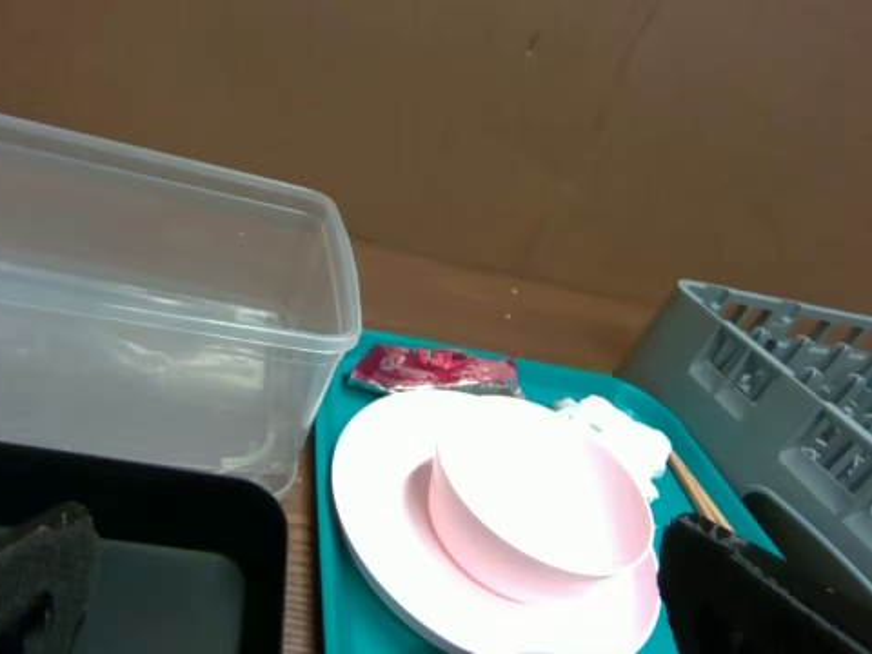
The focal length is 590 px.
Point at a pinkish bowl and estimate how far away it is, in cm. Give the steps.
Pixel: (538, 509)
Edges: (459, 432), (605, 579)
Size in pixels = sqrt((605 - 459)^2 + (579 - 432)^2) = 207 px
Physical size ≈ 11.0 cm
Distance = focal length * physical size / size in pixels = 590 * 11.0 / 207 = 31.4 cm
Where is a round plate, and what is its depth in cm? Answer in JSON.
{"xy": [458, 614], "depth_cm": 26.7}
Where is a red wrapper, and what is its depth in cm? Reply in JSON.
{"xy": [398, 369], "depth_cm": 39.6}
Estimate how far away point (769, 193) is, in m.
0.66
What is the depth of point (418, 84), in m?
0.55
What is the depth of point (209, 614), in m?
0.25
